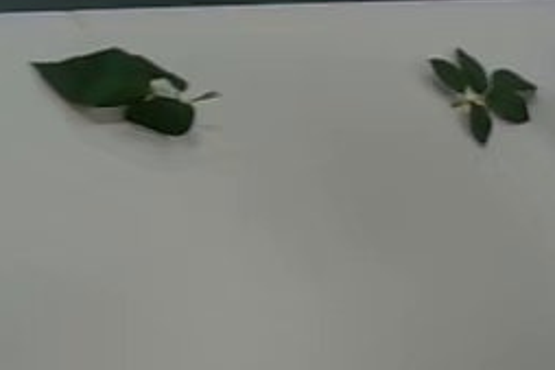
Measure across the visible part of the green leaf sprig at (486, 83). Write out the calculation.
Actual size ≈ 7.9 cm
Opposite edges: (468, 55), (512, 124)
Apparent size = sqrt((512 - 468)^2 + (124 - 55)^2) = 82 px
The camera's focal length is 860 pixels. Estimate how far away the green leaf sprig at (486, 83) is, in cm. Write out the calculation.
Distance from the camera = focal length * actual size / apparent size = 860 * 7.9 / 82 = 82.9 cm
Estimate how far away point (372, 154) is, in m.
0.657
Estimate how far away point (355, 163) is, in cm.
64.1
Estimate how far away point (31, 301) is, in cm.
44.5
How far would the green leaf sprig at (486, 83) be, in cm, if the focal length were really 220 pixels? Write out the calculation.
Distance from the camera = focal length * actual size / apparent size = 220 * 7.9 / 82 = 21.2 cm
